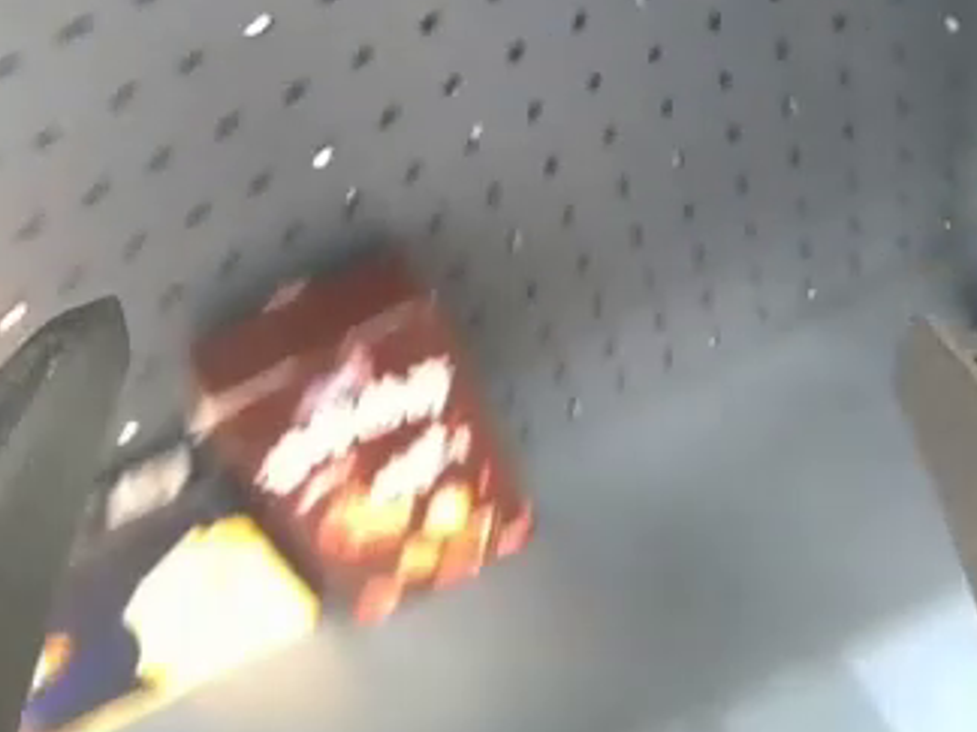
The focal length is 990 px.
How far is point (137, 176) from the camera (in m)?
0.33
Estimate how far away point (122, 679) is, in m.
0.42
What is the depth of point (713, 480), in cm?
43.0
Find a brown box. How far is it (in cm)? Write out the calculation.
Pixel: (342, 405)
Endpoints: (251, 496), (474, 384)
Apparent size = sqrt((474 - 251)^2 + (496 - 384)^2) = 250 px
Physical size ≈ 9.4 cm
Distance = focal length * physical size / apparent size = 990 * 9.4 / 250 = 37.2 cm
